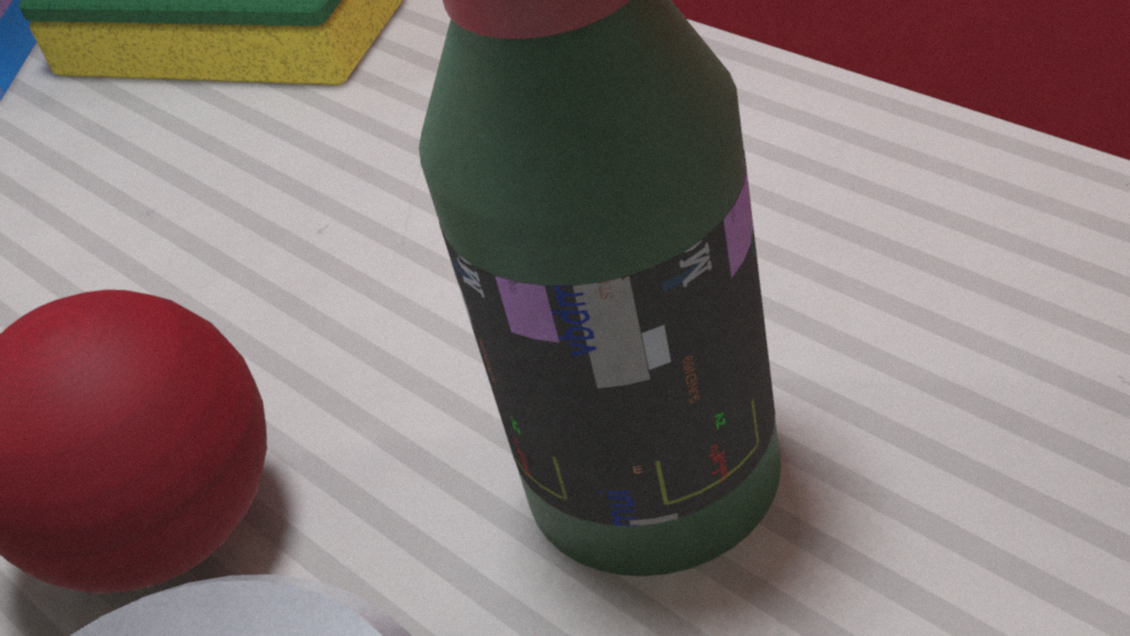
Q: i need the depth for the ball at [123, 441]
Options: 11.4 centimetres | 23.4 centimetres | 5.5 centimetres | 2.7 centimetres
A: 23.4 centimetres
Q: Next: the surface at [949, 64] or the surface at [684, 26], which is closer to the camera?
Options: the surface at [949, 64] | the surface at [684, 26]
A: the surface at [684, 26]
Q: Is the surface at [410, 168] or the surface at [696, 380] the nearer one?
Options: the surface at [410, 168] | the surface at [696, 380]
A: the surface at [696, 380]
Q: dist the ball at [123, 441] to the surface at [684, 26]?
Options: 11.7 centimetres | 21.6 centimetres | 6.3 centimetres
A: 11.7 centimetres
